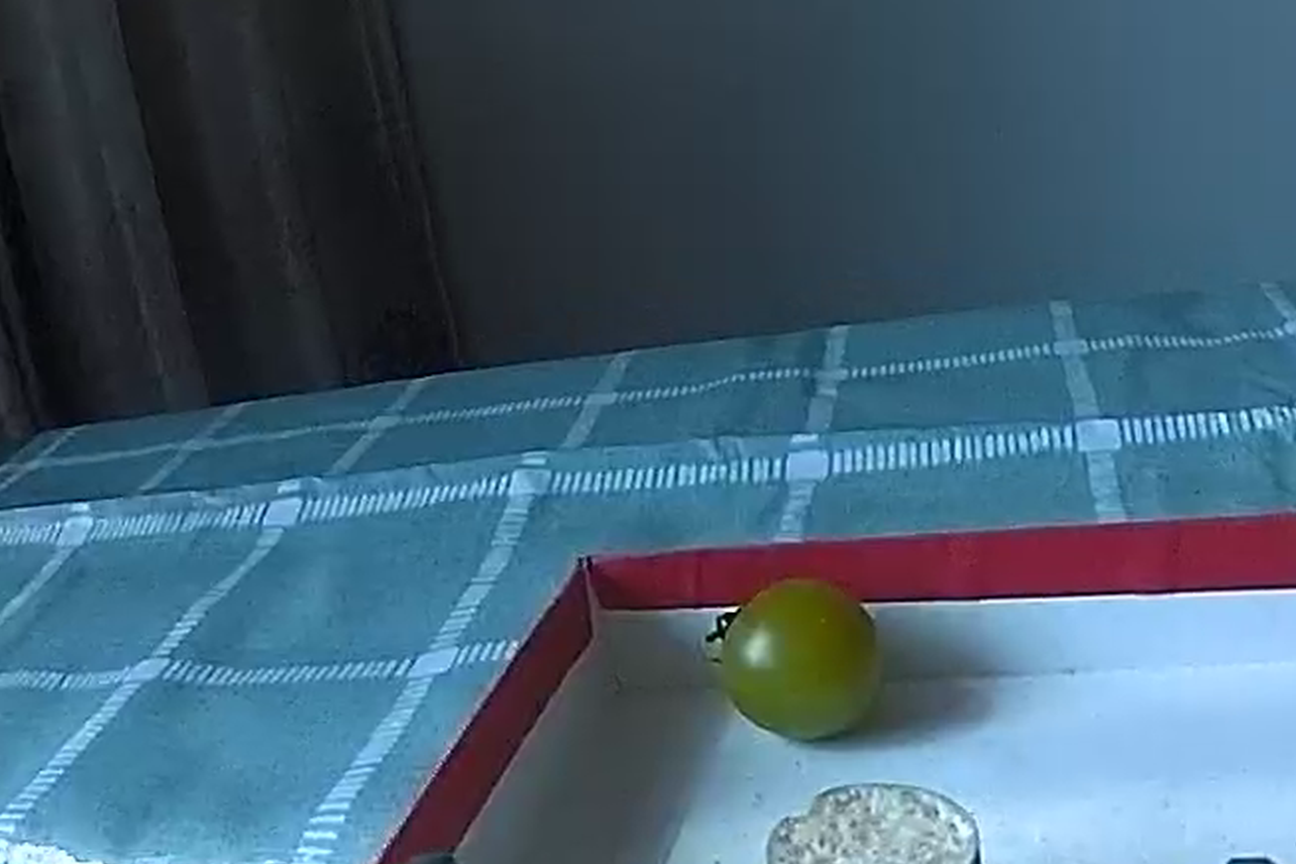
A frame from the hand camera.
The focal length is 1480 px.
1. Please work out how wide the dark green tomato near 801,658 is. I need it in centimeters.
Looks like 3.5cm.
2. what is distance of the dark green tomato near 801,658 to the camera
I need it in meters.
The depth is 0.311m.
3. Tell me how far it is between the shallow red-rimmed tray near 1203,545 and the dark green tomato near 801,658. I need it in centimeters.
They're about 9.4cm apart.
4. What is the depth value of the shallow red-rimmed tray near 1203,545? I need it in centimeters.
Roughly 32.5cm from the viewpoint.
